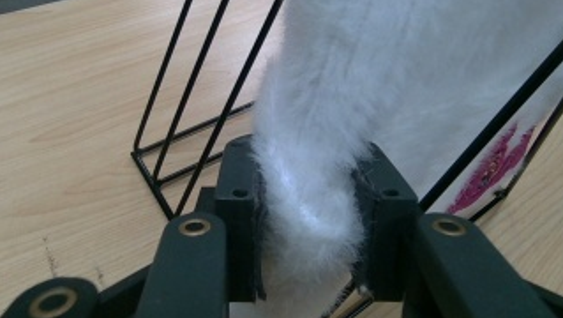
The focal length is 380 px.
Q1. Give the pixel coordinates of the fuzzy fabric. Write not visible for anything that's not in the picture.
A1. column 309, row 205

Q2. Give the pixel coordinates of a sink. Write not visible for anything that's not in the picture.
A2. not visible

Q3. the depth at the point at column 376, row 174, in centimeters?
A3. 8.7 cm

